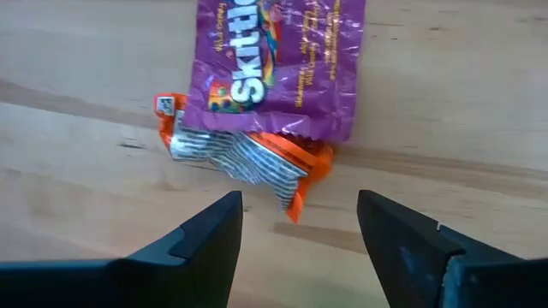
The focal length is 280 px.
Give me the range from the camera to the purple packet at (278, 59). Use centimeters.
Roughly 11.5 centimeters.
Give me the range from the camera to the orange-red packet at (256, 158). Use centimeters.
Roughly 11.4 centimeters.
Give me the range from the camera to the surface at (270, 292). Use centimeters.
Roughly 15.6 centimeters.
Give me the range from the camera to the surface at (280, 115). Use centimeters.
Roughly 11.1 centimeters.
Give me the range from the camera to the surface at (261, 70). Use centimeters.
Roughly 11.5 centimeters.
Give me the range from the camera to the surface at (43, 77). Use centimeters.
Roughly 15.5 centimeters.
